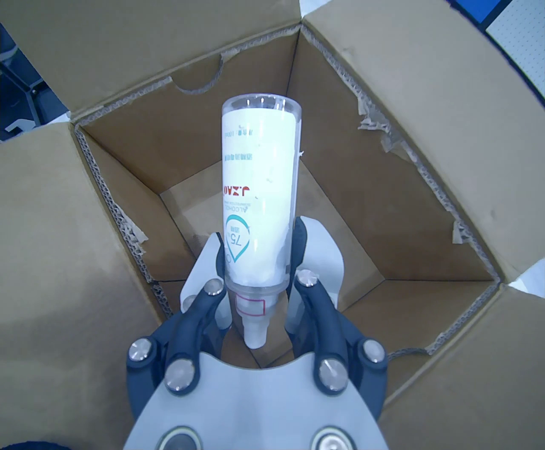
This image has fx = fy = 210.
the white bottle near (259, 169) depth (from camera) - 9 centimetres.
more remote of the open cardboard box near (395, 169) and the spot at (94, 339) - The open cardboard box near (395, 169).
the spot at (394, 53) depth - 17 centimetres.
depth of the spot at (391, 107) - 17 centimetres.
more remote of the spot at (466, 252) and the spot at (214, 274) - The spot at (466, 252).
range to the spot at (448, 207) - 16 centimetres.
